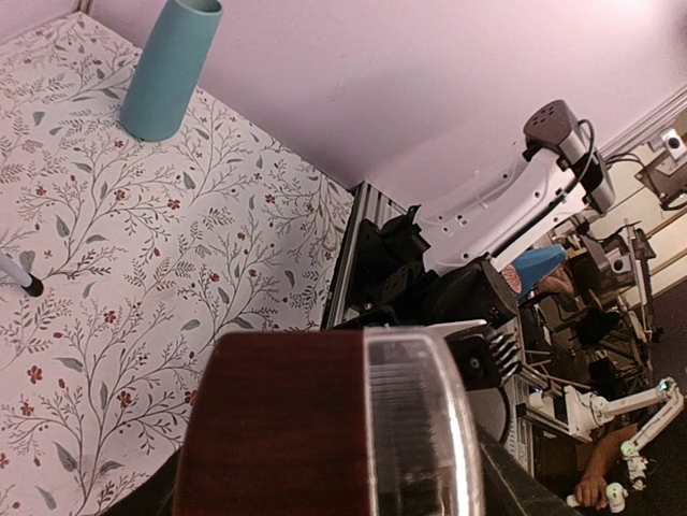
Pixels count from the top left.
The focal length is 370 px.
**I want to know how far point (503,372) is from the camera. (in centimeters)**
18.4 cm.

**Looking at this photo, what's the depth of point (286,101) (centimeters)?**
65.7 cm.

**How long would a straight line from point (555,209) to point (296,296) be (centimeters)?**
34.9 cm.

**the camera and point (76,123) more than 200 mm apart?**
Yes.

